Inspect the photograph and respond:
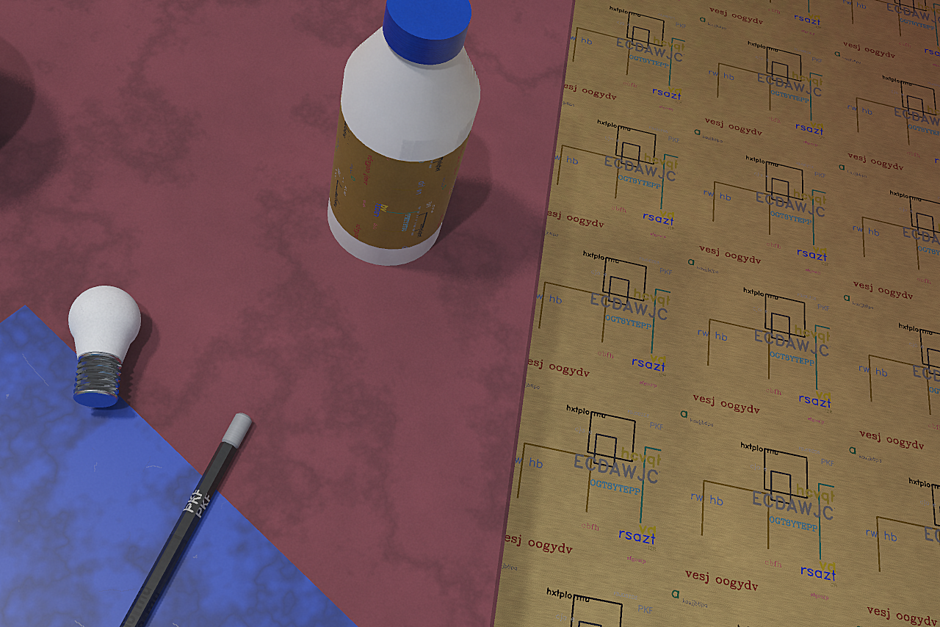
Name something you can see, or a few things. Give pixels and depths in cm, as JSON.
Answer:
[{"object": "bulb", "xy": [101, 342], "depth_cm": 39.8}]

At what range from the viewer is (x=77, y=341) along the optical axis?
401 millimetres

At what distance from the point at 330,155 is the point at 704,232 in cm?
104.6

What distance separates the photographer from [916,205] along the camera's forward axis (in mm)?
1550

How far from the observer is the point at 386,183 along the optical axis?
40.7 centimetres

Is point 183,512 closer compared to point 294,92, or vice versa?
point 183,512

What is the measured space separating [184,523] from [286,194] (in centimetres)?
16.0

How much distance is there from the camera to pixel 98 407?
403 millimetres

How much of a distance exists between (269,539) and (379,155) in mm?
156

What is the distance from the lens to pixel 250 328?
438 millimetres

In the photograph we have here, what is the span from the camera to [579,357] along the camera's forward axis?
1.322 metres

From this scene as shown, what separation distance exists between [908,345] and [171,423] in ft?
4.115

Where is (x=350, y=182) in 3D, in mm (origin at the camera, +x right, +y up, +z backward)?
(-49, 54, -419)

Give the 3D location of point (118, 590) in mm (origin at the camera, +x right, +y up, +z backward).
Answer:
(-131, -103, -380)

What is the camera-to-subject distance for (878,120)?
5.305 feet

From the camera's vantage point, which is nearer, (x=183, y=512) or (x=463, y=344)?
(x=183, y=512)

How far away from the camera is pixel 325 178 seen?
47.9 centimetres

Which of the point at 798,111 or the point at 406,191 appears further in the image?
the point at 798,111
